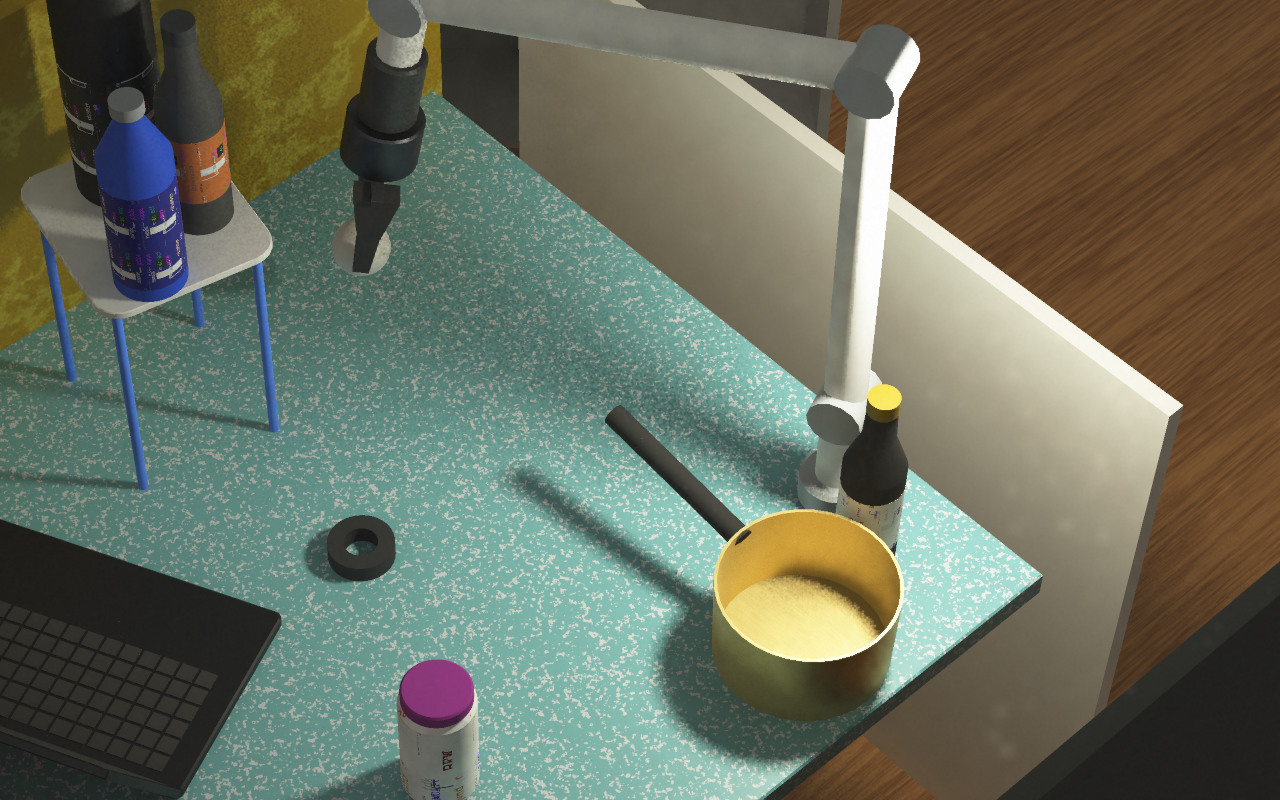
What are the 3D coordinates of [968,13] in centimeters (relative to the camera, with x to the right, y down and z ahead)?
(48.2, -56.7, 434.5)

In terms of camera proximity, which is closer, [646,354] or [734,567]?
[734,567]

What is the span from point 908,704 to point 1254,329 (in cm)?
88.1

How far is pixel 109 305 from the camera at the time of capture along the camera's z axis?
8.560ft

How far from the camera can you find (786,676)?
2607 mm

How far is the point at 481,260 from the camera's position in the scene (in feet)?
9.892

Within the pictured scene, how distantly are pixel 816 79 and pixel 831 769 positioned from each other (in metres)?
1.266

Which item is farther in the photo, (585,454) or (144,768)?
(585,454)

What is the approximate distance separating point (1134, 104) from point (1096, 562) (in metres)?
1.428

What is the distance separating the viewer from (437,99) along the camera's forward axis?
3.167 metres

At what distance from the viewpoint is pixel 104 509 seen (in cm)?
279.3

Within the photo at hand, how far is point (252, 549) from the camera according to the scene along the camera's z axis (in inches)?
108.94

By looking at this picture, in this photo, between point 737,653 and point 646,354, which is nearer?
point 737,653

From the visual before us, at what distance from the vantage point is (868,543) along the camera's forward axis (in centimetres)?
268.9

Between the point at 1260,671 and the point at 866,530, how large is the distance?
48.0 cm

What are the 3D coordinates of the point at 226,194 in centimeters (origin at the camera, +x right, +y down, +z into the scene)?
(-37.0, -18.4, 265.2)

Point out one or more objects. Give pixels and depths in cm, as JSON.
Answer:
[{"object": "jar", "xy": [438, 731], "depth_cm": 249.7}]

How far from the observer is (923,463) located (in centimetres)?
309.6
